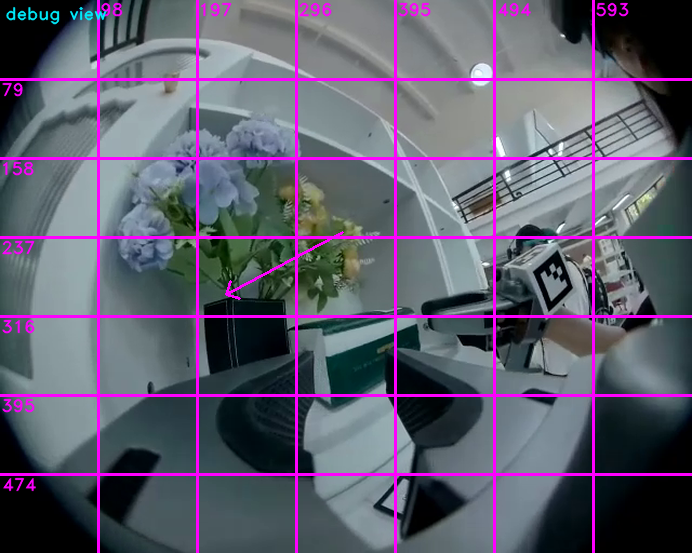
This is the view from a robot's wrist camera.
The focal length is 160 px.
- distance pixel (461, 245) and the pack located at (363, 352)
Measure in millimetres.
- 513 mm
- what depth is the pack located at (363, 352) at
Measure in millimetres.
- 151 mm
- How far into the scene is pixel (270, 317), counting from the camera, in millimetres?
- 200 mm
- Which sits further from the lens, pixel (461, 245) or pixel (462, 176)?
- Pixel (462, 176)
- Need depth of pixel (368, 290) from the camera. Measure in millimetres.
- 426 mm
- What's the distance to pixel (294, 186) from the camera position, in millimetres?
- 210 mm
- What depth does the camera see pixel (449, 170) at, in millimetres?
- 3824 mm
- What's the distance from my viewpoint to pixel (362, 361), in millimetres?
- 147 mm
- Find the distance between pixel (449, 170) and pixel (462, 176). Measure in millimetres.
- 454 mm
